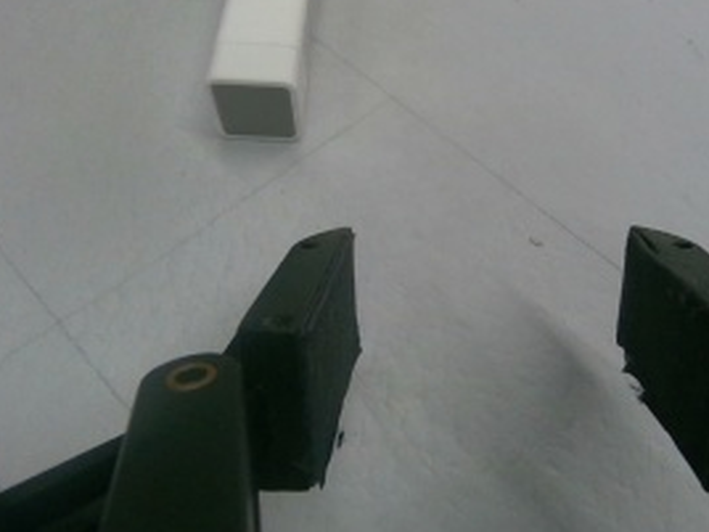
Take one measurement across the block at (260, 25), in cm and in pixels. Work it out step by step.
Physical size ≈ 2.0 cm
Edge pixels: (221, 19), (304, 33)
Size in the image = sqrt((304 - 221)^2 + (33 - 19)^2) = 84 px
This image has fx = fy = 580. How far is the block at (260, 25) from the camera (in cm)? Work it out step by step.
Depth = focal length * physical size / size in the image = 580 * 2.0 / 84 = 13.8 cm
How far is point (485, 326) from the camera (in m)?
0.121
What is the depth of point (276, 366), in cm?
6.7
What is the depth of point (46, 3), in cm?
16.0
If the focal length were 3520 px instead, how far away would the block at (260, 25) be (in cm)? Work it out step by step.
Depth = focal length * physical size / size in the image = 3520 * 2.0 / 84 = 83.8 cm
